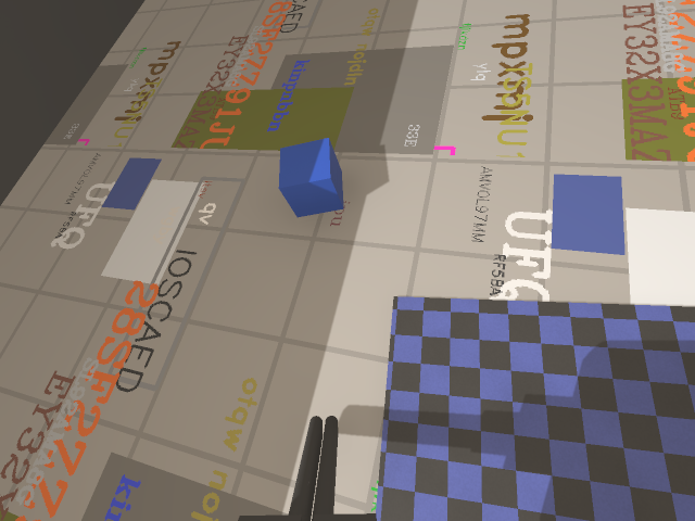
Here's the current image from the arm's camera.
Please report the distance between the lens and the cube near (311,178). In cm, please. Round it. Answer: 20 cm
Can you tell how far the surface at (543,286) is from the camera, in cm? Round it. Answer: 17 cm
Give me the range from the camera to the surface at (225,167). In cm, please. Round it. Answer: 26 cm
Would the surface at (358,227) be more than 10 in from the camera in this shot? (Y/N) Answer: N
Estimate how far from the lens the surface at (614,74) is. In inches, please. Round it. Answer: 8 in
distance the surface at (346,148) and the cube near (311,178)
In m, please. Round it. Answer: 0.05 m
